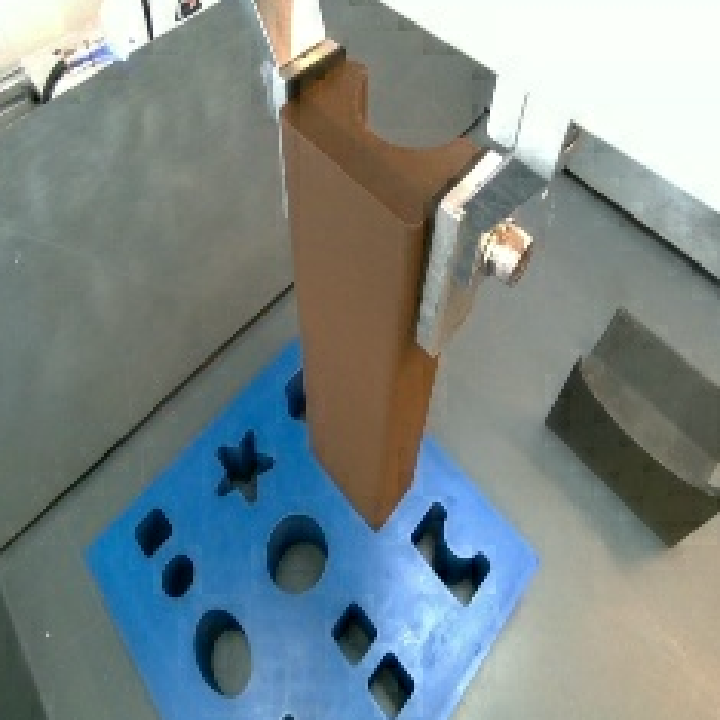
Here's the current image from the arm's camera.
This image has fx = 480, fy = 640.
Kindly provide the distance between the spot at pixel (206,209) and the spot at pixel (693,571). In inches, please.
18.4 inches
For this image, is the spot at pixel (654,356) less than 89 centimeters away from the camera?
Yes
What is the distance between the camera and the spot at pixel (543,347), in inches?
18.6 inches
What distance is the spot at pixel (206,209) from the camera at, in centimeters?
44.2 centimeters
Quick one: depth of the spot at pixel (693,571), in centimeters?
38.2 centimeters
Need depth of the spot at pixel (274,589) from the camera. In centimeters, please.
32.2 centimeters
